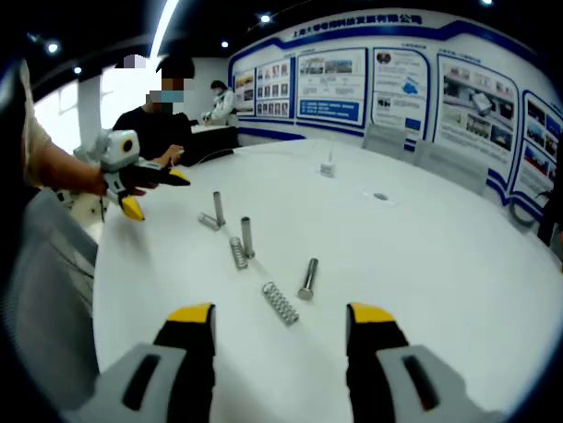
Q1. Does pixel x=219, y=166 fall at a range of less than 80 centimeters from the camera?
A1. yes

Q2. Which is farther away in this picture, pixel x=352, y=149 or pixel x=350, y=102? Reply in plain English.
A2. Pixel x=350, y=102 is more distant.

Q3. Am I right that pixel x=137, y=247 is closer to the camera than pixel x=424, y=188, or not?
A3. yes

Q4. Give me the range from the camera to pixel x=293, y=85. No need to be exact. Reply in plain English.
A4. 263 centimeters or so.

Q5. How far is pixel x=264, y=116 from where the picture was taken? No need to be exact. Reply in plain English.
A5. 346 centimeters, roughly.

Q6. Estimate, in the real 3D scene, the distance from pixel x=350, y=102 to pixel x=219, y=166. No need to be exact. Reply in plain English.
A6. Estimated: 212 centimeters.

